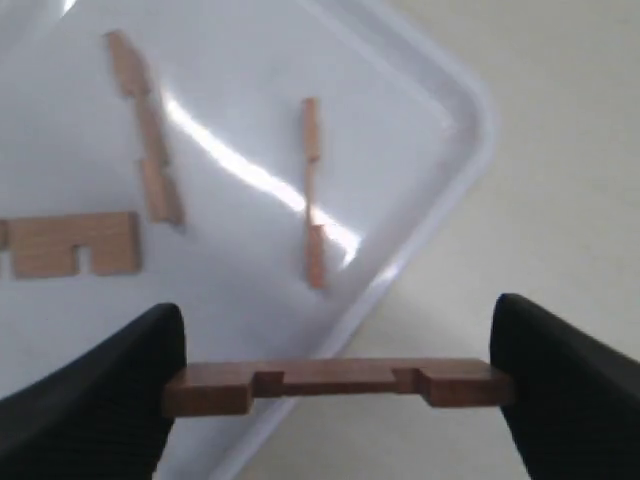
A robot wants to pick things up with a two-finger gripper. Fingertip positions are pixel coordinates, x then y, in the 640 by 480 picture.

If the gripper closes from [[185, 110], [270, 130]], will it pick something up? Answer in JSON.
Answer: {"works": false, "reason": "misses"}

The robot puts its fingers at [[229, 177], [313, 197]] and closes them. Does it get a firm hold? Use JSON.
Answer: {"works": false, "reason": "misses"}

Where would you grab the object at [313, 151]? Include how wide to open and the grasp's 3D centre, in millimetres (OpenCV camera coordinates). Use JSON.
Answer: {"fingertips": [[276, 138], [341, 134]], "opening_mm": 28, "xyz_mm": [-4, -36, 211]}

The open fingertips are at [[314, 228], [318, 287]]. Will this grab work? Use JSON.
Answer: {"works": false, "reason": "slips"}

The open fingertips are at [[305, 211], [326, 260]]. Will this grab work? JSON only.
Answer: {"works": false, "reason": "slips"}

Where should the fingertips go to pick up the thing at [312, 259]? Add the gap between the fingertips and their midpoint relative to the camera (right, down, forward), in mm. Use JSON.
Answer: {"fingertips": [[261, 241], [368, 236]], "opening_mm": 46, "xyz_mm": [-1, 8, 209]}

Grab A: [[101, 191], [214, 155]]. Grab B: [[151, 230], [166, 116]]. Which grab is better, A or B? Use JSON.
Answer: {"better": "A", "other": "finger_hits_object"}

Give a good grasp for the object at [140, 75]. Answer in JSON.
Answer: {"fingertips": [[119, 141], [185, 125]]}

